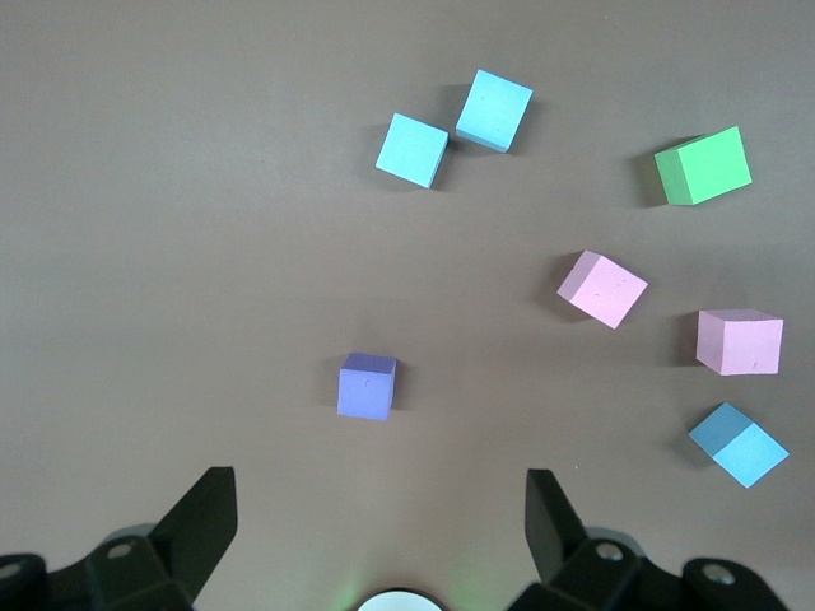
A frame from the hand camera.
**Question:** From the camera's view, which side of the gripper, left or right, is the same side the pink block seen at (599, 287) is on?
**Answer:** Right.

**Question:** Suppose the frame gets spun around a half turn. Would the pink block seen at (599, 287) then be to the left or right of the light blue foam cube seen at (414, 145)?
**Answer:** Left.

